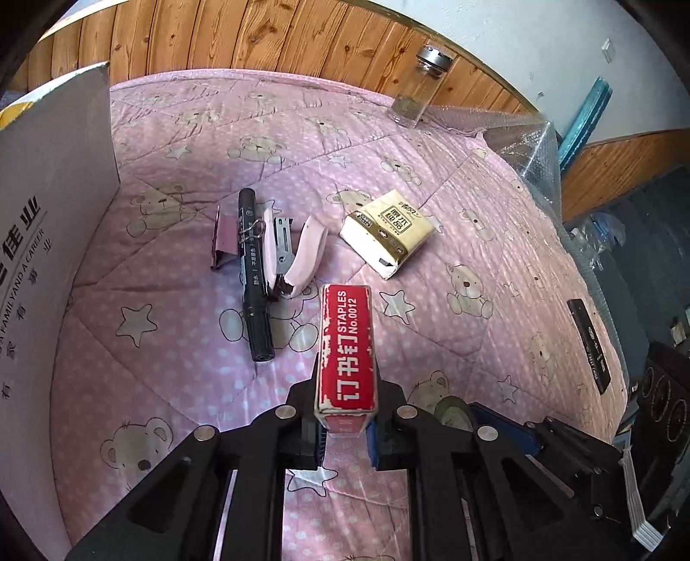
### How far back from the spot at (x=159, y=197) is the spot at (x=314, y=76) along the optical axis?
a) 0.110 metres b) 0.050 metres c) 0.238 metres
c) 0.238 metres

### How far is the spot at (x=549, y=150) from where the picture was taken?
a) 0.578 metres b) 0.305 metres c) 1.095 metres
a) 0.578 metres

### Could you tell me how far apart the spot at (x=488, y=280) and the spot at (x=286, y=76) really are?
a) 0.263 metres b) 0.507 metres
b) 0.507 metres

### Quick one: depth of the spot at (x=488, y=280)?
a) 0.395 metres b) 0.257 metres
b) 0.257 metres

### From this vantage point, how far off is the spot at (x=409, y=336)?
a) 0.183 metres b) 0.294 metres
a) 0.183 metres

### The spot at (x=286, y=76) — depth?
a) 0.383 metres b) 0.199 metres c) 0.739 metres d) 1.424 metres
a) 0.383 metres

